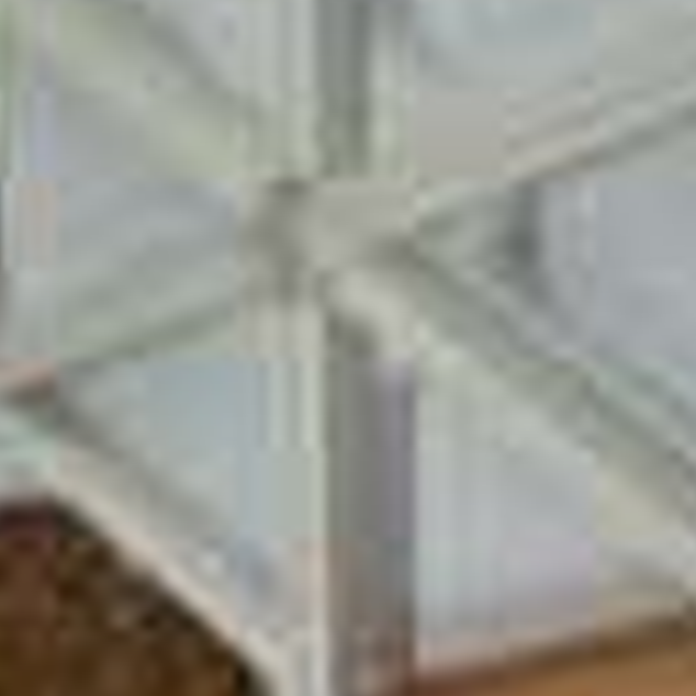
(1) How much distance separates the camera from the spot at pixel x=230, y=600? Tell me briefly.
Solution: Somewhere near 29.4 centimeters.
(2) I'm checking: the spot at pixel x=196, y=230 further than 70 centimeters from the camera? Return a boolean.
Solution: False
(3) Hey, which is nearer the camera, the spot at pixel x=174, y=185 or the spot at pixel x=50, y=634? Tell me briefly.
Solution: the spot at pixel x=174, y=185
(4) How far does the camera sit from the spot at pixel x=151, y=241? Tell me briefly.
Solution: 27.8 centimeters or so.
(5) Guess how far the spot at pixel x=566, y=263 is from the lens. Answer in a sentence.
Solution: It's roughly 24.4 centimeters from the lens.
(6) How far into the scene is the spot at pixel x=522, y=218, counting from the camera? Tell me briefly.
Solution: 24.3 centimeters from the camera.
